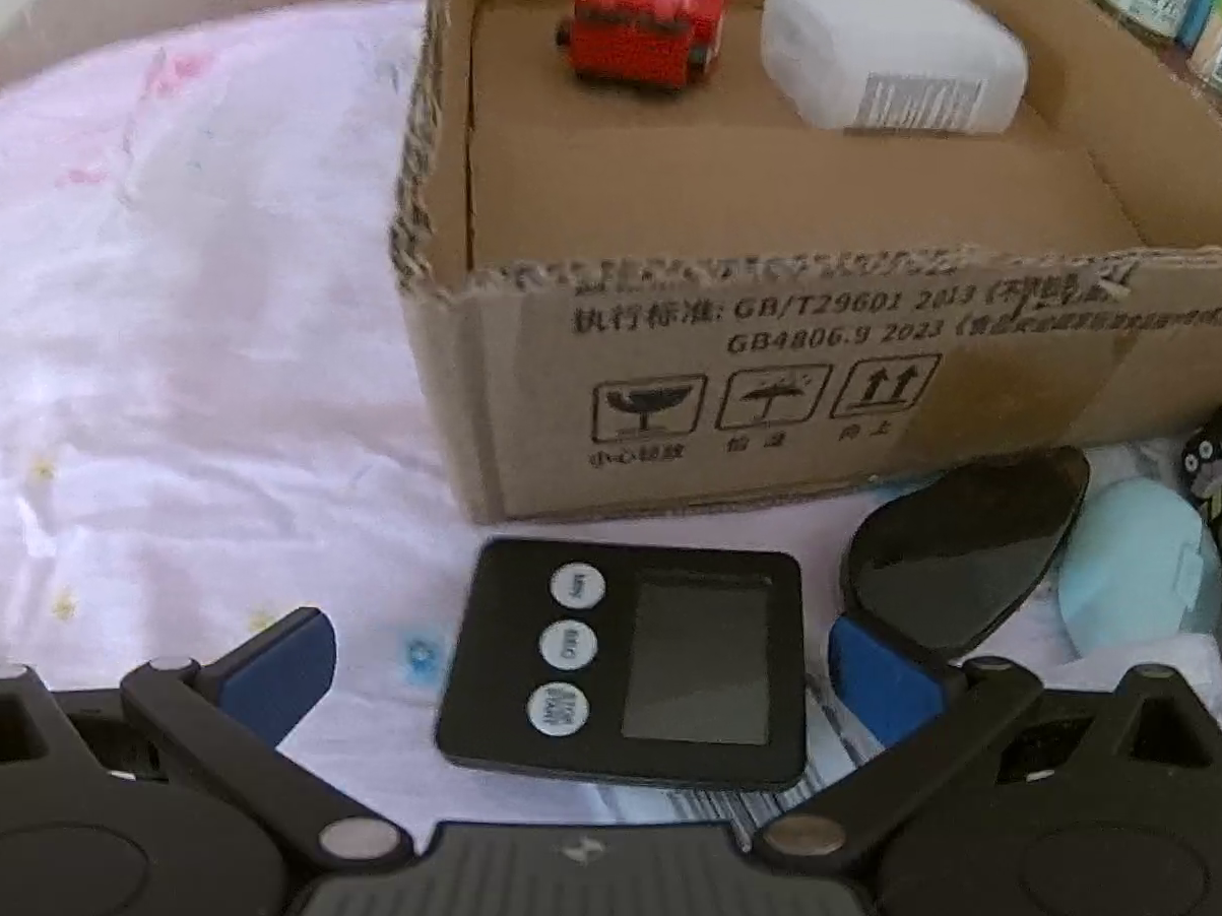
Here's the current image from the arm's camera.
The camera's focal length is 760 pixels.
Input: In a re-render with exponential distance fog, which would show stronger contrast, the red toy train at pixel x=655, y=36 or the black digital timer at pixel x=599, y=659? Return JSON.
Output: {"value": "the black digital timer"}
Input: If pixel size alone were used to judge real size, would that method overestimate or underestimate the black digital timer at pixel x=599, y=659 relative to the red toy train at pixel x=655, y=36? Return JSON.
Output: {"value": "overestimate"}
